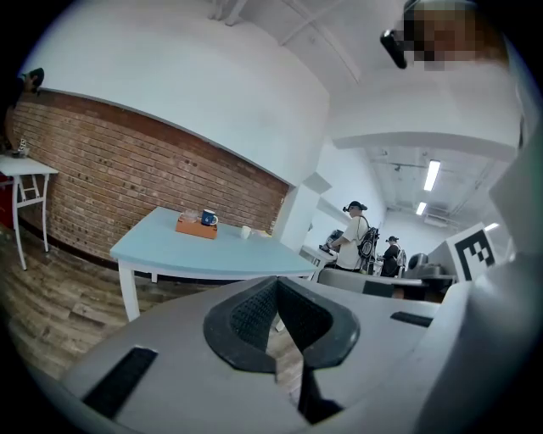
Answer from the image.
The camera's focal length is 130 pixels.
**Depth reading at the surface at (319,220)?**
2.11 metres

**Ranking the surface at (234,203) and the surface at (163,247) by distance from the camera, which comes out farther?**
The surface at (234,203)

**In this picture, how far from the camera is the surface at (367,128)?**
1.03 metres

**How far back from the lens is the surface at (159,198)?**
0.85 metres

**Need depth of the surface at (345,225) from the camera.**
2.76 metres

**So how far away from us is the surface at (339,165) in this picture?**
1.87 metres

